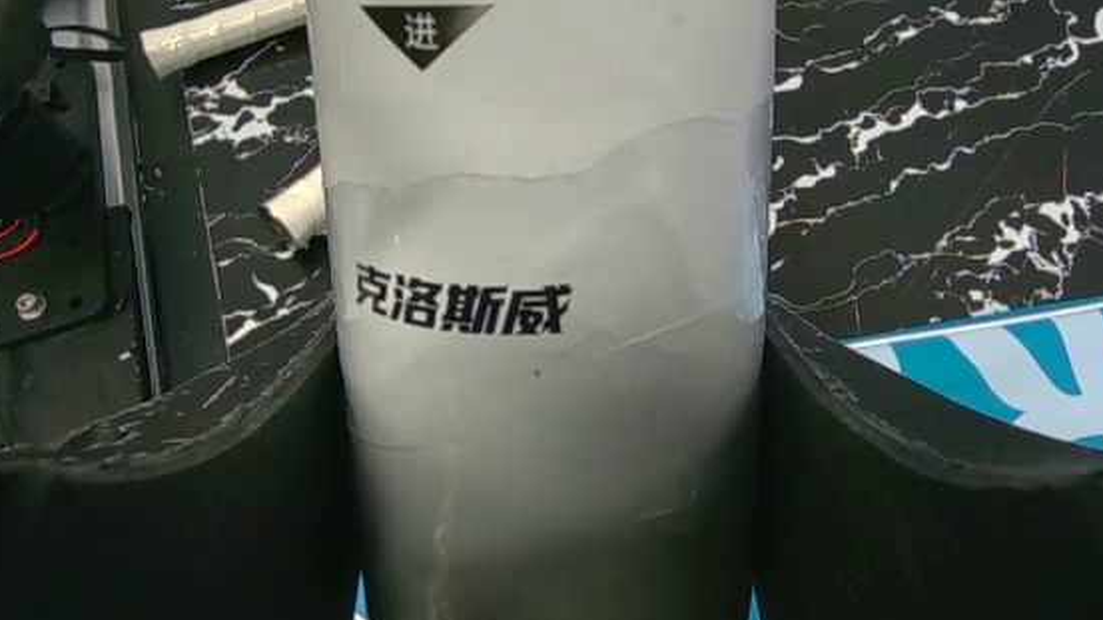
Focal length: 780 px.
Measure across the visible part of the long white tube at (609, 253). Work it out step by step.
Actual span: about 5.1 cm
Opposite edges: (332, 253), (764, 253)
Apparent span = 764 - 332 = 432 px
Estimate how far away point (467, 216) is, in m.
0.078
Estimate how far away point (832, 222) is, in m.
0.446
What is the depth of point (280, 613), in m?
0.088
